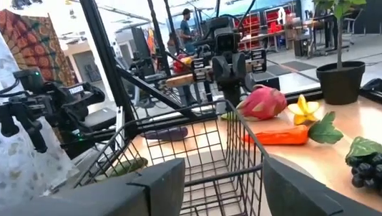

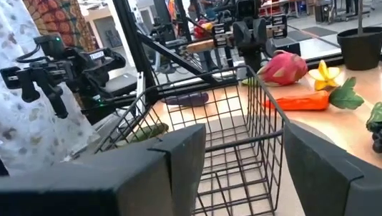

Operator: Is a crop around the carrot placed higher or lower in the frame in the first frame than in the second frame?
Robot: lower
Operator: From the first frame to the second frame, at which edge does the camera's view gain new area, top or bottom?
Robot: bottom
